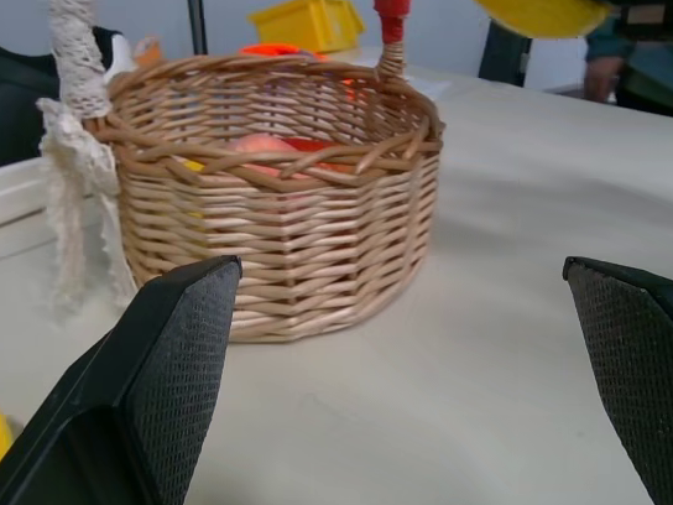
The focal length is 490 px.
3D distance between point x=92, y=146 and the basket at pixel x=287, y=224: 9.0 centimeters
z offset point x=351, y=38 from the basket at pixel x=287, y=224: 61.8 centimeters
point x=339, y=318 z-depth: 25.3 centimeters
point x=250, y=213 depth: 21.2 centimeters
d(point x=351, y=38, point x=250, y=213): 71.9 centimeters
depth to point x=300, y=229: 22.0 centimeters
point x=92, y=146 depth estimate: 21.2 centimeters
